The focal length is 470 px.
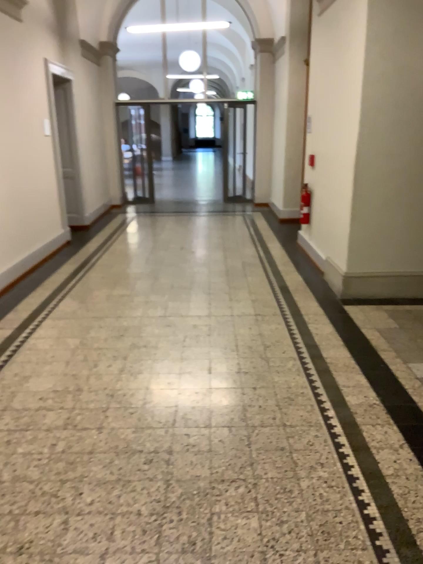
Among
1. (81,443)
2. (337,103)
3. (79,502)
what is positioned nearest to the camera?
(79,502)

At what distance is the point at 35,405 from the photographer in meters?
2.81

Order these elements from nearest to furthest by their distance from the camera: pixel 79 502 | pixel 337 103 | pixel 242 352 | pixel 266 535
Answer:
pixel 266 535
pixel 79 502
pixel 242 352
pixel 337 103

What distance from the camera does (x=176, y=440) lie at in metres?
2.47

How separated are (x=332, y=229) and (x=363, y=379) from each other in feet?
6.84

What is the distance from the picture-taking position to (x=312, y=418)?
264 centimetres

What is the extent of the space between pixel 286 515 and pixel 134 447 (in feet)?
2.74

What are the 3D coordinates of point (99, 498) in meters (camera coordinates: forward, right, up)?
(2.09, -0.49, -0.98)

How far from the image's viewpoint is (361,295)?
4531 millimetres

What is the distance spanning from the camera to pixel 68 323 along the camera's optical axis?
395 centimetres

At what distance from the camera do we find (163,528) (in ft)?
6.35

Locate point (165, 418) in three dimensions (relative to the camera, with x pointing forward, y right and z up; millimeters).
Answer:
(2660, -254, -801)

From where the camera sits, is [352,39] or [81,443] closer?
[81,443]

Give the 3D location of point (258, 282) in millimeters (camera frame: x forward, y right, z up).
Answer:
(4930, 490, -64)

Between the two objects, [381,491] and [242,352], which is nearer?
[381,491]

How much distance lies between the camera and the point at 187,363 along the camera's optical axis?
3.29 metres

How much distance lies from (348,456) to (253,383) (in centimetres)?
82

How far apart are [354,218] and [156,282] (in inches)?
82.0

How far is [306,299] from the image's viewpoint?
4426mm

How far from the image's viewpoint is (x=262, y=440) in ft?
8.09

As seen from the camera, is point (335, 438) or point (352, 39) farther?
point (352, 39)

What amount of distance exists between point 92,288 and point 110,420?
2.35 metres

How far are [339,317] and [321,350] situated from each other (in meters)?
0.71
